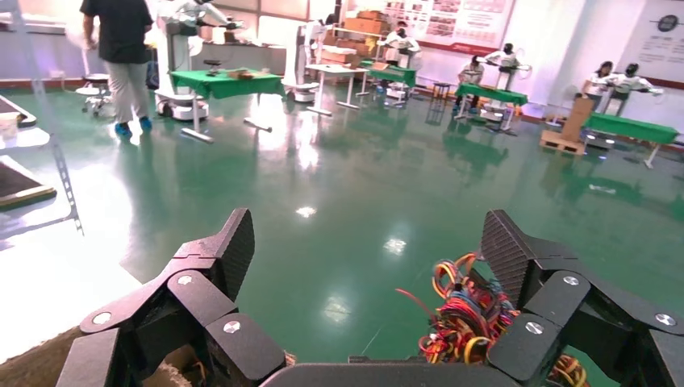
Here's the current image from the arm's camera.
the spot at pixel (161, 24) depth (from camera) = 13ft.
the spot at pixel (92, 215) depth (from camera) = 8ft.
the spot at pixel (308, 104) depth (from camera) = 21ft.
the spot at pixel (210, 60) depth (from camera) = 22ft.
